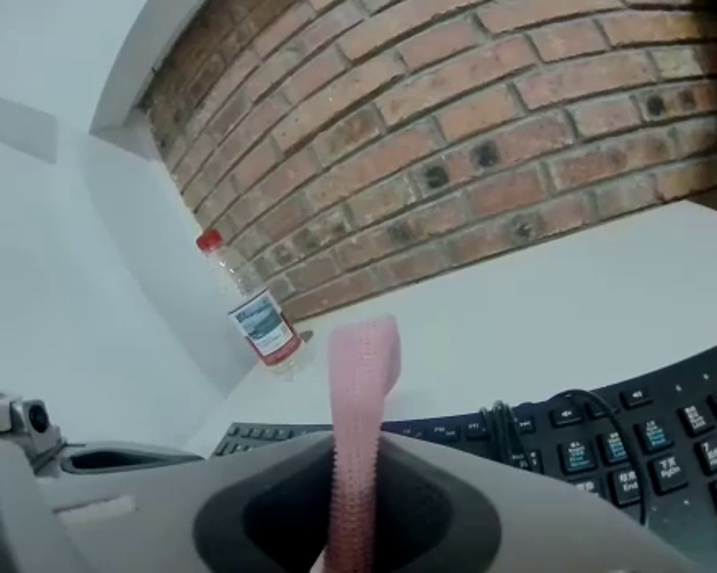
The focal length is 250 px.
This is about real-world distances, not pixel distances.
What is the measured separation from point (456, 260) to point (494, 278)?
8.7 cm

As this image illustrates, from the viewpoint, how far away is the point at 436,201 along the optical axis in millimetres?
362

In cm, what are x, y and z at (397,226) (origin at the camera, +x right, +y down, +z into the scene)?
(6.3, -9.9, 39.9)

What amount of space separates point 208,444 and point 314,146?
1.602ft

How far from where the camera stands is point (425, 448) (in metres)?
0.074

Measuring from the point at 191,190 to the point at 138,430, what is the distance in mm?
535

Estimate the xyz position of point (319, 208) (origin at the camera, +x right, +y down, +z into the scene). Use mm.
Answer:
(-69, -140, 432)

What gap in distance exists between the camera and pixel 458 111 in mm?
300

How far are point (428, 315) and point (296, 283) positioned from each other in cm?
31.0

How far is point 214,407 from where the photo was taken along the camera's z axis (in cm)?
46.6

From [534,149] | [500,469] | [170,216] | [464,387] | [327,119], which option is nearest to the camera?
[500,469]

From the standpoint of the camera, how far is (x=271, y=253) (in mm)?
510

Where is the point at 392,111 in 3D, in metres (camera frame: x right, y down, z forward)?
(0.049, -0.258, 0.329)

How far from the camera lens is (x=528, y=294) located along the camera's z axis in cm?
24.0

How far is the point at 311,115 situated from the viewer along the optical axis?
0.367 meters

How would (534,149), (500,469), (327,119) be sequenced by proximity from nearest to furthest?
(500,469)
(534,149)
(327,119)

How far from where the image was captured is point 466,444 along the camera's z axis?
10.8 centimetres

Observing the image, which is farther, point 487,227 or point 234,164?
point 234,164

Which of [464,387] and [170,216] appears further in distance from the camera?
[170,216]

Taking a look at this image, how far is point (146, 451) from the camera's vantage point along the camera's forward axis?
11.1 cm

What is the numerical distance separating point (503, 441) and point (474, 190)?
1.107ft

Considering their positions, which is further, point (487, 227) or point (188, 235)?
point (188, 235)

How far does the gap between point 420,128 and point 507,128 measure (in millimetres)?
120
